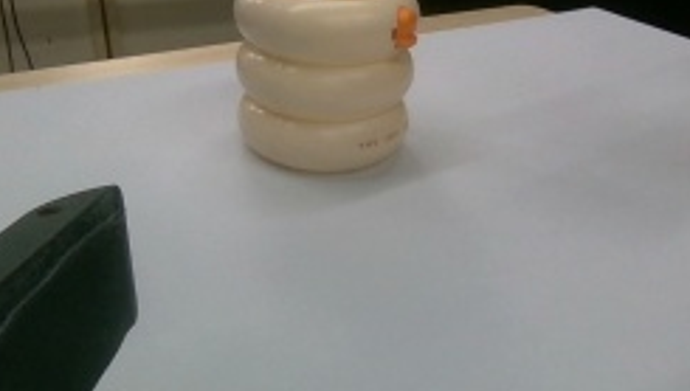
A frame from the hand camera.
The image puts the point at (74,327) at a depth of 7.6 cm.
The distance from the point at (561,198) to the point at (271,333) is 18.6 cm.
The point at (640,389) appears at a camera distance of 22.7 cm.
